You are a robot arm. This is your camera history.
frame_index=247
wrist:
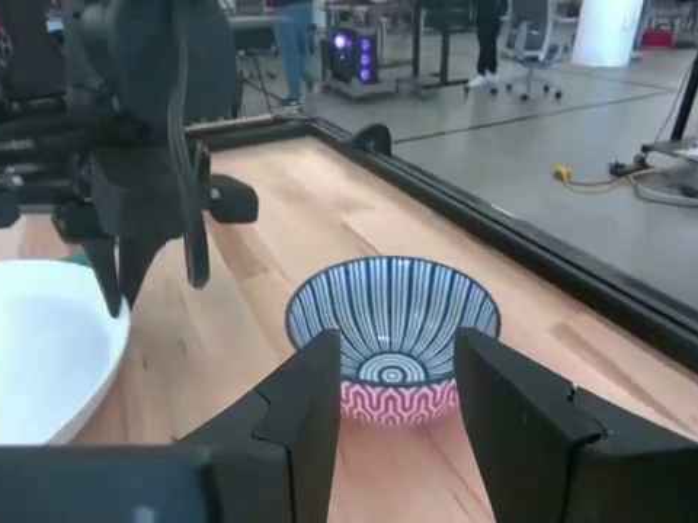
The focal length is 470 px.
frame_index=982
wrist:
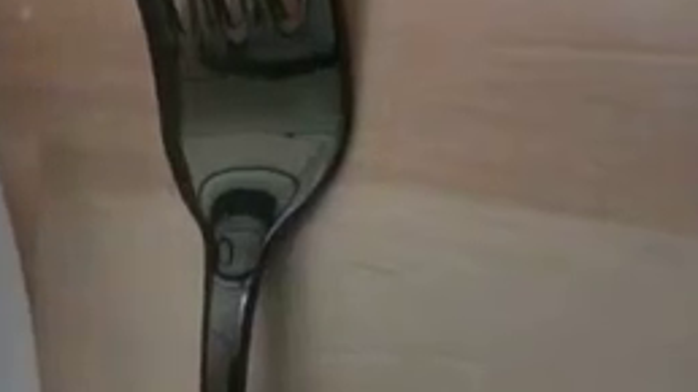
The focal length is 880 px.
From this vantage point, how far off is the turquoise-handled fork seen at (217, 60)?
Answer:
86mm.
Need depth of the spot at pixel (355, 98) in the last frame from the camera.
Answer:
84mm.
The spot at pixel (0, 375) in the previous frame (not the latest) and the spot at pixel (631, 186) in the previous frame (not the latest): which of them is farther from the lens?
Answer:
The spot at pixel (631, 186) in the previous frame (not the latest).
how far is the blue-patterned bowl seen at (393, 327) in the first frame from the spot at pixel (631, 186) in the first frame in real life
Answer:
3023mm.
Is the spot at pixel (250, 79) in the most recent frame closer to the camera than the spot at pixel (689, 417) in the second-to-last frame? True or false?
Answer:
True.
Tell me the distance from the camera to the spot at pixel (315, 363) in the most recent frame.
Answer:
88mm.
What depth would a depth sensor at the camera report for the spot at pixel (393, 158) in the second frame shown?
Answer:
85mm.
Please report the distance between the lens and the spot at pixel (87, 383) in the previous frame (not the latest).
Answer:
295mm.
